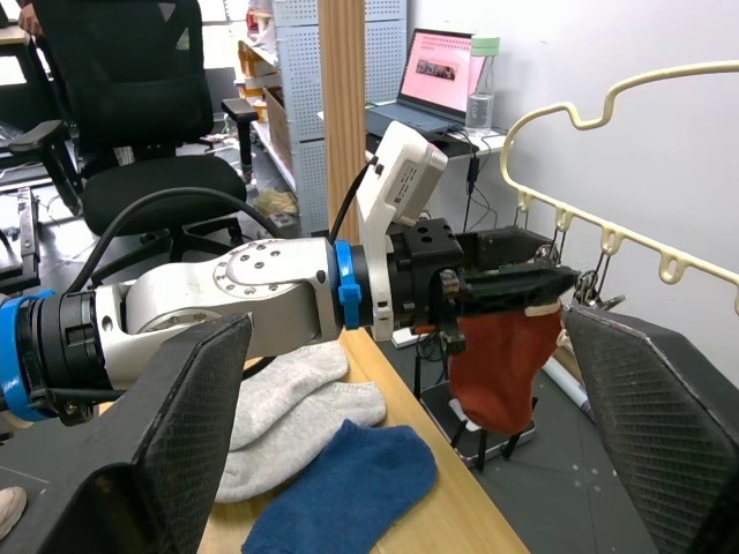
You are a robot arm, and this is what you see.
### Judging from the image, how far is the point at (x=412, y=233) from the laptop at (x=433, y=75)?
124.0 centimetres.

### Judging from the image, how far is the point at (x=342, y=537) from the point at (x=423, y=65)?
132.5 centimetres.

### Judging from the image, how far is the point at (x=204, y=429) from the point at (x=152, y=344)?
16.3 centimetres.

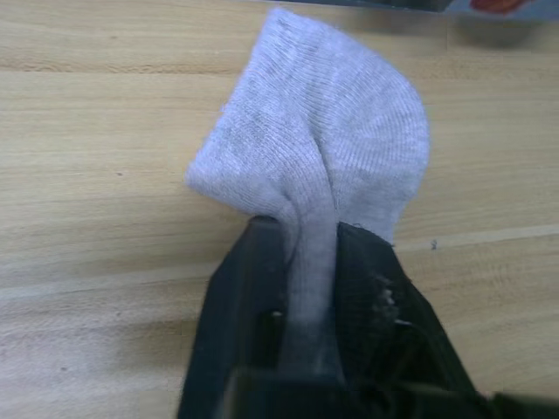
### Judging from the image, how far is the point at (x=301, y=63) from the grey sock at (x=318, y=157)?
3.5 centimetres.

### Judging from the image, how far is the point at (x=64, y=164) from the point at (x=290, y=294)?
8.9 centimetres.

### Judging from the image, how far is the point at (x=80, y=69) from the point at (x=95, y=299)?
8.4 centimetres.

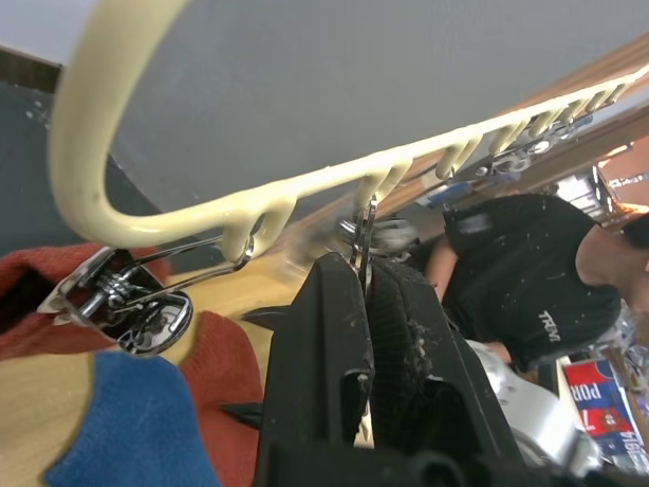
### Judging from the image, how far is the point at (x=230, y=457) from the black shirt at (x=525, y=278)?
80.5 centimetres.

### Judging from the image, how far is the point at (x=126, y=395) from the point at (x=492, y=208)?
86.6 centimetres.

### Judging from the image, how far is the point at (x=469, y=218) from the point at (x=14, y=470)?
91.1 centimetres.

